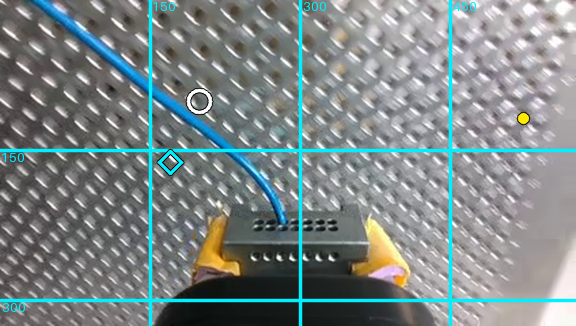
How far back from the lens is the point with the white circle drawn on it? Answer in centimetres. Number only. 25.6
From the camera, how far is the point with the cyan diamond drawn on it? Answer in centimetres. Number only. 27.7
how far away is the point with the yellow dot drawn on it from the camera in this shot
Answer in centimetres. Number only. 27.0
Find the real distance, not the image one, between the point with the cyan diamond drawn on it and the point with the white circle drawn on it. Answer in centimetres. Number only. 4.9
